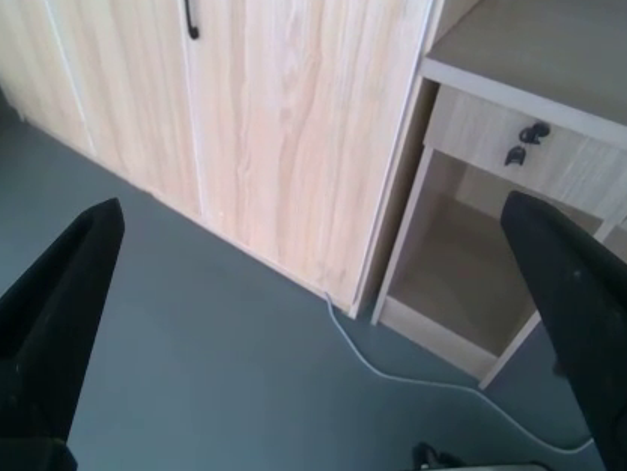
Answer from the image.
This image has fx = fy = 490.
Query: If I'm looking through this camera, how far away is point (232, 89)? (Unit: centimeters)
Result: 84.3 cm
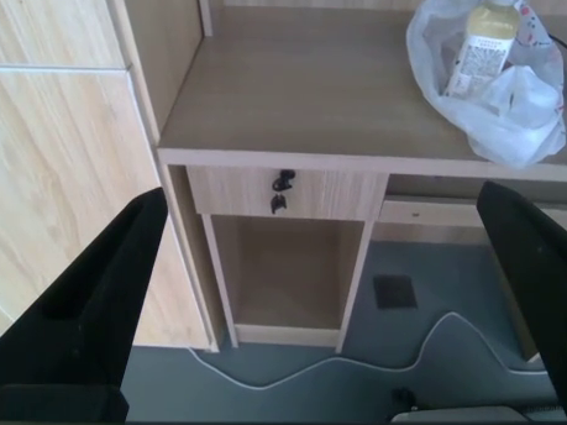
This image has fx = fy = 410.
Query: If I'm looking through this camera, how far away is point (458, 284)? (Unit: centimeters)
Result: 109.7 cm
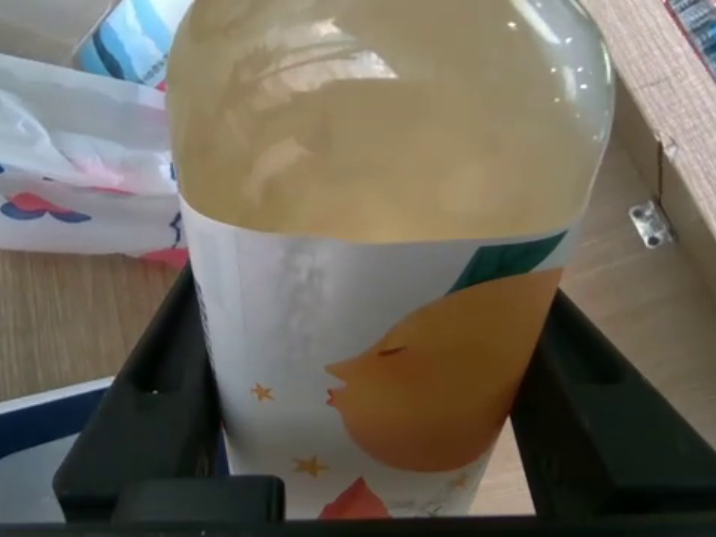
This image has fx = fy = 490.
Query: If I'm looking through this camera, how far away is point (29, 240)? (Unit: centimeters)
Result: 18.2 cm
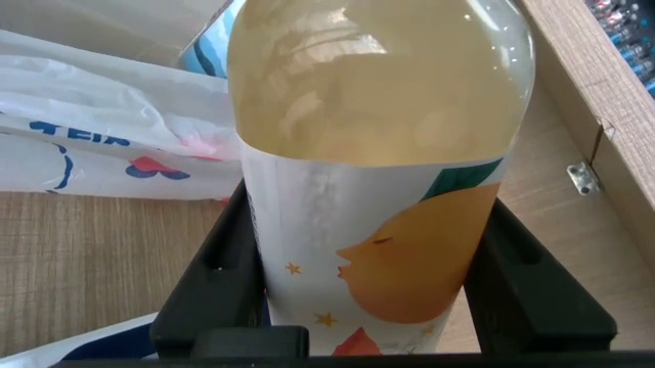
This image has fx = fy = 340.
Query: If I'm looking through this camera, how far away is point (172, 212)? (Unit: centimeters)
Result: 20.7 cm
